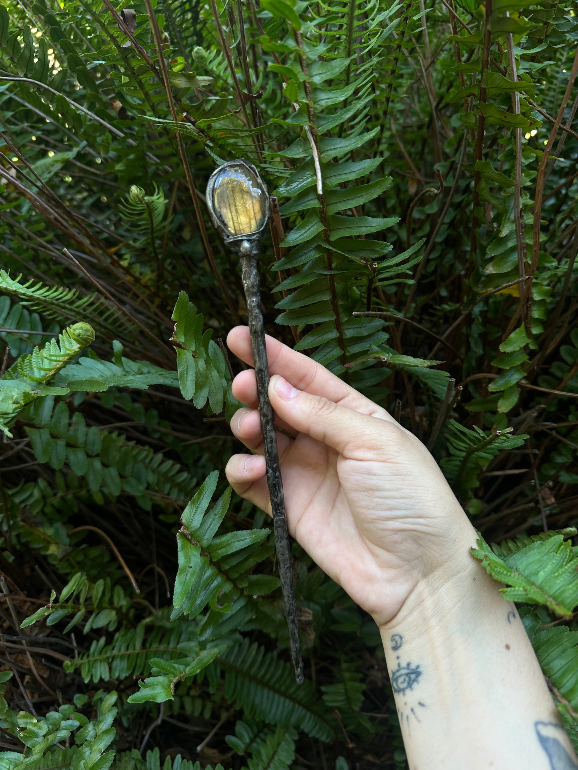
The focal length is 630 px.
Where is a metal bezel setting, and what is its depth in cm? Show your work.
Pixel: (217, 219)
Edges: (230, 160), (243, 251)
Span in pixels = √((243 - 230)² + (251 - 160)²) = 92 px
True span ≈ 4.6 cm
Depth = focal length × true span / span in pixels = 630 × 4.6 / 92 = 31.5 cm
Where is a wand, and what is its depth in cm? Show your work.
Pixel: (245, 237)
Edges: (233, 160), (299, 684)
Span in pixels = √((299 - 233)² + (684 - 160)²) = 528 px
True span ≈ 26.3 cm
Depth = focal length × true span / span in pixels = 630 × 26.3 / 528 = 31.4 cm
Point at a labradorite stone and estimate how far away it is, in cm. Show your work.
Pixel: (239, 200)
Edges: (231, 166), (247, 234)
Span in pixels = √((247 - 231)² + (234 - 166)²) = 70 px
True span ≈ 3.5 cm
Depth = focal length × true span / span in pixels = 630 × 3.5 / 70 = 31.5 cm
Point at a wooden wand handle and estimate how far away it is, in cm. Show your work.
Pixel: (272, 456)
Edges: (247, 255), (300, 684)
Span in pixels = √((300 - 247)² + (684 - 255)²) = 432 px
True span ≈ 22.9 cm
Depth = focal length × true span / span in pixels = 630 × 22.9 / 432 = 33.4 cm
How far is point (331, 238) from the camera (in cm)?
31.3
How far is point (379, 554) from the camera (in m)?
0.340
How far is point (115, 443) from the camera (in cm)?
40.0
